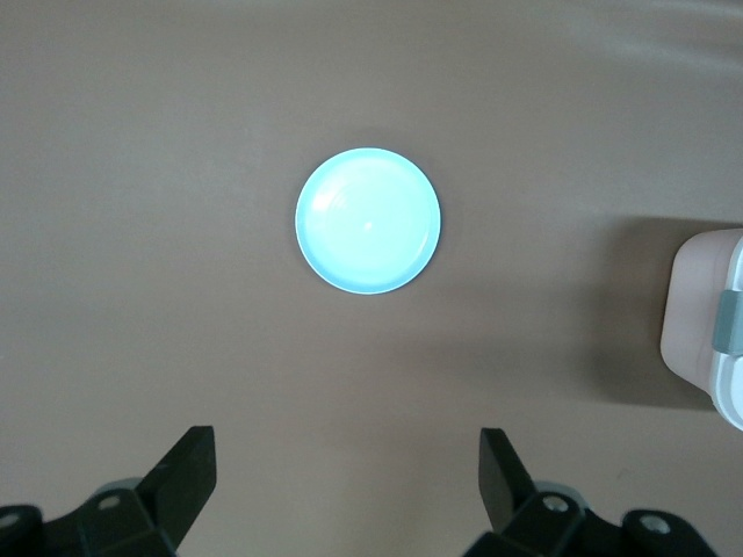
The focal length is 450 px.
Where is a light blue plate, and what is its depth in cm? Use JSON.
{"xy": [367, 208], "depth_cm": 58.6}
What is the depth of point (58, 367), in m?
0.621
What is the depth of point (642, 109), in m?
0.575
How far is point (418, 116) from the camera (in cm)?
57.8
